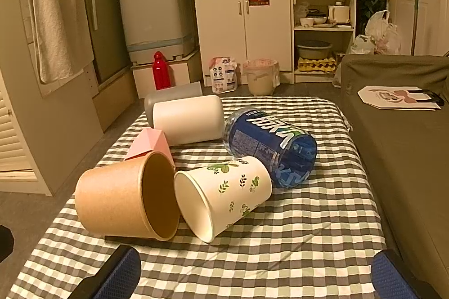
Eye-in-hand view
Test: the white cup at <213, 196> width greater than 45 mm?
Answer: yes
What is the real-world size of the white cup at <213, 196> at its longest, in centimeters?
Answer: 9.6 cm
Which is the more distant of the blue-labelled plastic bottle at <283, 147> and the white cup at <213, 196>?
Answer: the blue-labelled plastic bottle
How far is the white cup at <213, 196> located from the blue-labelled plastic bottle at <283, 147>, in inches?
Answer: 3.6 in
